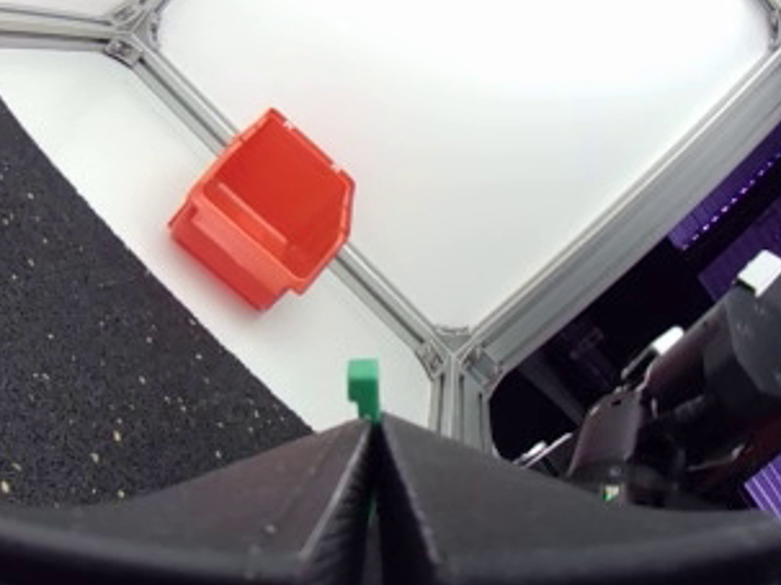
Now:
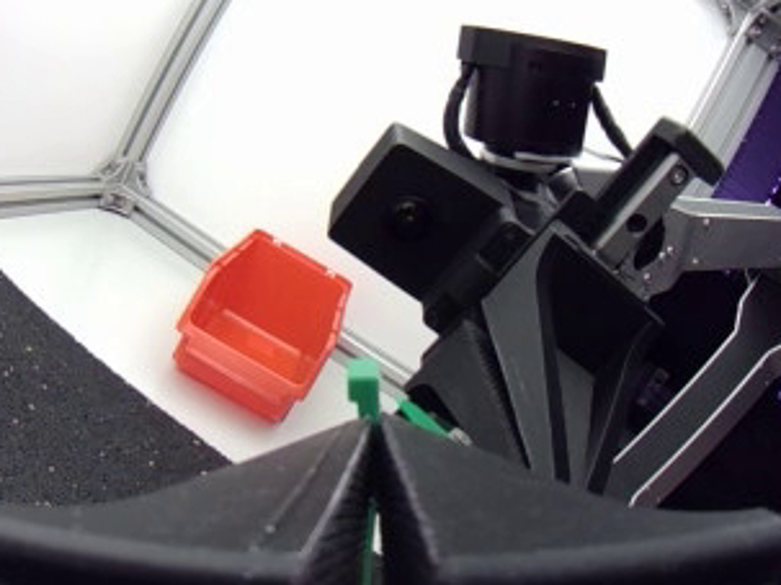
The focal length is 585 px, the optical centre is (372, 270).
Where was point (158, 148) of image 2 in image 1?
[177, 3]
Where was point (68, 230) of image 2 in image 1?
[72, 71]
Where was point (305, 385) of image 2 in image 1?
[305, 280]
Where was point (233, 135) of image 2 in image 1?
[260, 7]
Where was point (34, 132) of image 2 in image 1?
out of view
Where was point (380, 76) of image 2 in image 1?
out of view
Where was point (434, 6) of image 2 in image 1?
out of view
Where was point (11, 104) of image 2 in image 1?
out of view
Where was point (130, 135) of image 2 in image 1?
out of view
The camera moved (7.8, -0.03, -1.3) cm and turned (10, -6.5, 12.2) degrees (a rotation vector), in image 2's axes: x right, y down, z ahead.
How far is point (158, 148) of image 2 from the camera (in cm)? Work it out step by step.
Match in image 1: (177, 3)
Lens distortion: too large to triangulate
Estimated depth ≈ 88.0 cm
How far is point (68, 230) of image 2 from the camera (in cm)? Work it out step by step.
Match in image 1: (72, 71)
Lens distortion: too large to triangulate
Estimated depth ≈ 70.9 cm
